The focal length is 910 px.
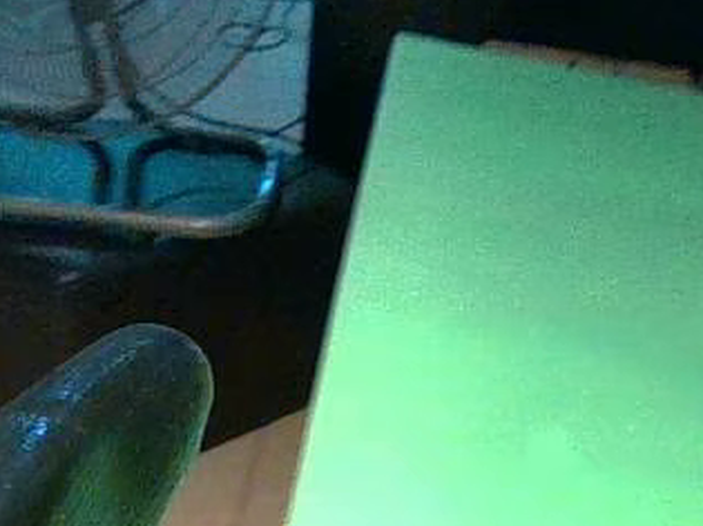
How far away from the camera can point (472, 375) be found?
0.414 m

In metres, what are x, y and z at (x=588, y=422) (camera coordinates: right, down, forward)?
(0.108, 0.073, 0.399)

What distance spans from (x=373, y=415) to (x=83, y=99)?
0.626 m

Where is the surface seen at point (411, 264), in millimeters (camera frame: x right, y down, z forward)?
(33, 2, 478)

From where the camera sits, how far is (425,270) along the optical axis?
474mm

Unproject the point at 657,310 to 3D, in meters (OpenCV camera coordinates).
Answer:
(0.166, 0.027, 0.477)

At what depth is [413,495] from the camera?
353mm

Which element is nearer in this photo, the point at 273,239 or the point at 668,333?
the point at 668,333

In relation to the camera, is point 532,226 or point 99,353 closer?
point 99,353

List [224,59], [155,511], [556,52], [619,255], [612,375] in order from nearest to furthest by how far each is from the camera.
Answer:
[155,511], [612,375], [619,255], [224,59], [556,52]

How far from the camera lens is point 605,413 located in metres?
0.406

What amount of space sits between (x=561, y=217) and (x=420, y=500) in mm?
245

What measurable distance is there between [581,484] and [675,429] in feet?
0.214

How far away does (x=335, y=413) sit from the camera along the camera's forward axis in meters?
0.382

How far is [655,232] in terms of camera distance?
0.541 m

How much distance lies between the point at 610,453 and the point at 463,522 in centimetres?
8.3

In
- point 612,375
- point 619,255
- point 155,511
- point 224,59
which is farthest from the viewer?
point 224,59

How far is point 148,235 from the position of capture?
87.1cm

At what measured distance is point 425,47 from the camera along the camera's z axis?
2.337 feet

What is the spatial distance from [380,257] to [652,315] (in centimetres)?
14.9

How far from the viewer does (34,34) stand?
2.811ft

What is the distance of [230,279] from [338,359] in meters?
0.523

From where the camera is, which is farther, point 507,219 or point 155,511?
point 507,219
